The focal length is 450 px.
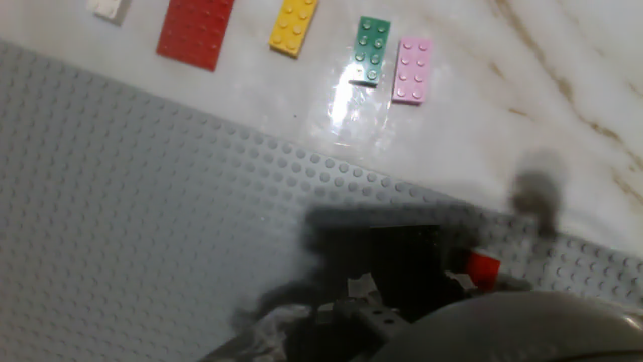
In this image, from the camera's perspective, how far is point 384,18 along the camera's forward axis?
0.241 metres

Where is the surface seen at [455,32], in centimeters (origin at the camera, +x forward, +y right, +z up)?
(24.1, 6.7, 8.0)

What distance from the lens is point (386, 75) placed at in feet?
0.794

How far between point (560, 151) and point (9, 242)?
0.996 feet

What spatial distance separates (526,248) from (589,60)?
0.104 m

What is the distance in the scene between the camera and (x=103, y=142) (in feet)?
0.810

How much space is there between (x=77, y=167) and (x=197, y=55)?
0.291ft

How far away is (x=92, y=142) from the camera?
9.72 inches

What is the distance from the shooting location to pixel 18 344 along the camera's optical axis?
0.257m

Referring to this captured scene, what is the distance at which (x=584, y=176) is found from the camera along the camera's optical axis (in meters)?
0.243

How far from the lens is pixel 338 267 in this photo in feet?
0.815

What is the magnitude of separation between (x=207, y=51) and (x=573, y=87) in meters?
0.194

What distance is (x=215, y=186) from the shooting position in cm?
24.7

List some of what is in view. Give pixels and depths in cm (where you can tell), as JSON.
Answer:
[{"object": "small red block", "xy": [483, 266], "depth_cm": 23.7}, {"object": "small black block", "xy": [406, 257]}]

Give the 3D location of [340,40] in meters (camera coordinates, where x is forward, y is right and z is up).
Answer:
(0.242, 0.006, 0.076)
